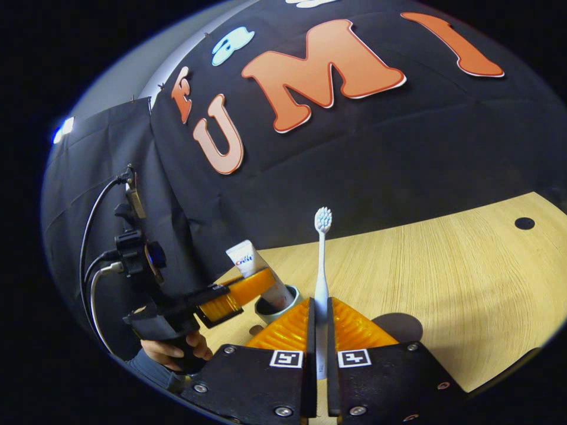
Input: Pick the nearer of the spot at (407, 348) and the spot at (312, 120).
Output: Of the two, the spot at (407, 348) and the spot at (312, 120), the one nearest the camera is the spot at (407, 348).
Input: Distance from camera to the spot at (219, 172): does it exceed 60 cm? Reply YES or NO.
Output: YES.
Input: how far behind the spot at (323, 332), depth-wise, is the spot at (215, 189)?
Output: Behind the spot at (323, 332), at a greater camera distance, sits the spot at (215, 189), by 68.7 cm.
Input: What is the depth value of the spot at (169, 206)?
Output: Along the camera's viewing axis, the spot at (169, 206) is 88.4 cm out.
Input: Has the spot at (471, 156) got more than 10 cm of space between it and the camera? Reply YES or NO.
Output: YES.
Input: how far the spot at (471, 156) from the spot at (169, 206)
Output: The spot at (471, 156) and the spot at (169, 206) are 120.9 cm apart.
Input: What's the length of the vector from the spot at (312, 120) to the spot at (323, 332)?
Output: The estimated distance from the spot at (323, 332) to the spot at (312, 120) is 47.1 cm.
